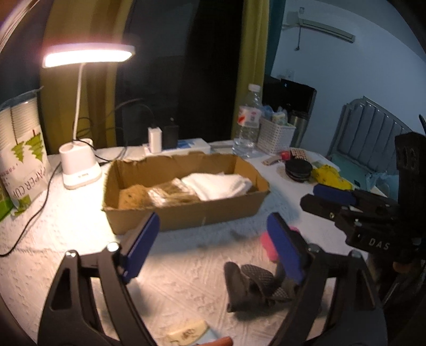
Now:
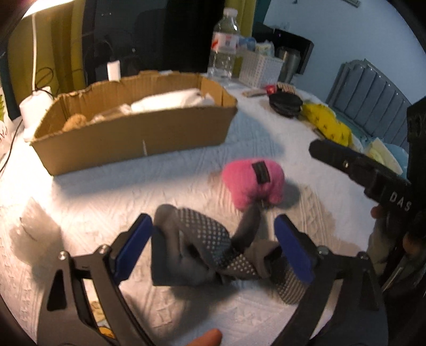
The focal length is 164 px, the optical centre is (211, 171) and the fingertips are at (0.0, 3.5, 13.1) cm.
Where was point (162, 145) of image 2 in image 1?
[215, 219]
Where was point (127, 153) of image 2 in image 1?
[188, 224]
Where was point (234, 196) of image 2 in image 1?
[269, 253]
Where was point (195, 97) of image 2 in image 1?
[240, 183]
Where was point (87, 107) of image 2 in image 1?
[140, 173]
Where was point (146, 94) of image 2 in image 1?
[193, 170]
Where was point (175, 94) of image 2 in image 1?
[223, 178]
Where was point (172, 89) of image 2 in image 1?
[215, 167]
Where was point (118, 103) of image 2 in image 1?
[171, 177]
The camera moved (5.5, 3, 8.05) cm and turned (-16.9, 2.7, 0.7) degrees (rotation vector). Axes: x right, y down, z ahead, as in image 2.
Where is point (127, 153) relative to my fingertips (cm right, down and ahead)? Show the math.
Same point in image 1: (188, 224)
Lens distortion: too large to triangulate
Depth by eye ≈ 17.4 cm
Right of the camera ≈ -10.0 cm
Down from the camera ≈ -2.2 cm
From the fingertips = (right, down, depth) - fingertips = (-10.0, -2.2, 17.4) - (0.0, 3.5, 13.1) = (-10.0, -5.7, 4.3) cm
Between the fingers? no
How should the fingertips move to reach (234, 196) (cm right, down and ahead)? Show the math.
Same point in image 1: (269, 253)
Lens distortion: too large to triangulate
Depth by eye ≈ 16.2 cm
Right of the camera = (x - centre x) · depth / focal length = (234 - 211) · 16.2 / 164 = 2.3 cm
Down from the camera = (y - centre y) · depth / focal length = (196 - 171) · 16.2 / 164 = 2.5 cm
From the fingertips = (right, down, depth) - fingertips = (2.3, 2.5, 16.2) - (0.0, 3.5, 13.1) = (2.3, -1.0, 3.1) cm
Between the fingers? no
